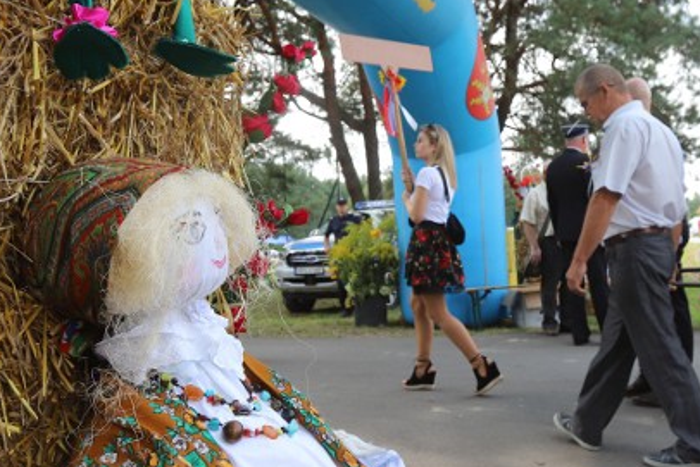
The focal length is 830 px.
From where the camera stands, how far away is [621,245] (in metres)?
3.97

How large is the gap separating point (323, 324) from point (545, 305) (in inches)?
119

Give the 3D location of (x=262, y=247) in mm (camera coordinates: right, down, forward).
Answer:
(-210, 33, 2008)

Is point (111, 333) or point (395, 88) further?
point (395, 88)

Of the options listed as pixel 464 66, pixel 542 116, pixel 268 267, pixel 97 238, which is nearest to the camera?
pixel 97 238

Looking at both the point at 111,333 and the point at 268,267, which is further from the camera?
the point at 268,267

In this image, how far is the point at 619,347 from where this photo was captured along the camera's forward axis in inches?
160

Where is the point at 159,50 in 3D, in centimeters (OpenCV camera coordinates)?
(-39, -37, 170)

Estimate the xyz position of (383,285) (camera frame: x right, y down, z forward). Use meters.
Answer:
(0.41, 0.63, 10.11)

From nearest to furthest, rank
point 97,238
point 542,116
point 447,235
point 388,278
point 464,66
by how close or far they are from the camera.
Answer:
point 97,238 → point 447,235 → point 464,66 → point 388,278 → point 542,116

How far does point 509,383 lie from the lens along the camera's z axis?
6.10 m

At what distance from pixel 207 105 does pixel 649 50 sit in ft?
39.4

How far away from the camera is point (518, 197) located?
14.6 metres

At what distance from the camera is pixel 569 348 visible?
7.70 m

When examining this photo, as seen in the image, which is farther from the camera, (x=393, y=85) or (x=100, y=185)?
(x=393, y=85)

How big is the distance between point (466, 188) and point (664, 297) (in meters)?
4.79

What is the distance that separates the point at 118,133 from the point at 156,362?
18.6 inches

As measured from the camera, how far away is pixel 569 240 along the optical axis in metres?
7.49

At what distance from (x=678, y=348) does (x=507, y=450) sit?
1.05 meters

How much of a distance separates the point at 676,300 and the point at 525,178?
1016cm

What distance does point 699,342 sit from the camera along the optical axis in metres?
7.97

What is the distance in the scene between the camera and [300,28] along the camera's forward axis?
47.5 ft

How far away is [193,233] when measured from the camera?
4.93ft
